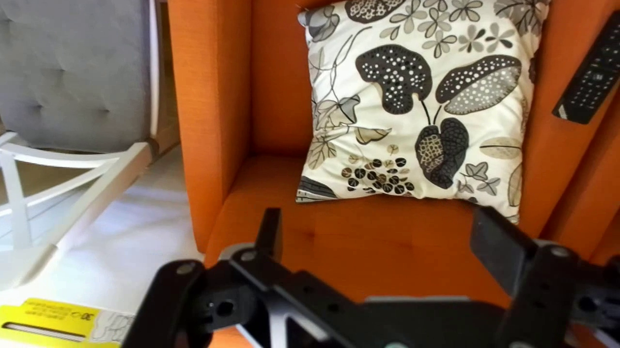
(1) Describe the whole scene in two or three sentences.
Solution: A white cushion with a black, grey and tan leaf pattern rests on an orange upholstered seat, with a black remote control to its right. To the left there is a white-framed piece of furniture with grey tufted padding, and a yellow and white printed item lies at the lower left. Black gripper fingers reach in from the bottom of the view.
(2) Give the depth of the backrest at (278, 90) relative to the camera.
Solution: 80.3 cm
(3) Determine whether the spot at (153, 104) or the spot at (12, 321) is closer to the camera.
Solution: The spot at (12, 321)
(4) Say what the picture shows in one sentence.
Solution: The picture shows a robot gripper in front of an orange seat holding a patterned cushion and a black remote.
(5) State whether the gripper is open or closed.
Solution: The gripper is open.
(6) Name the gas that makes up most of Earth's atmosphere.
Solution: Nitrogen
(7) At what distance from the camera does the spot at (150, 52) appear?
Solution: 79.1 cm
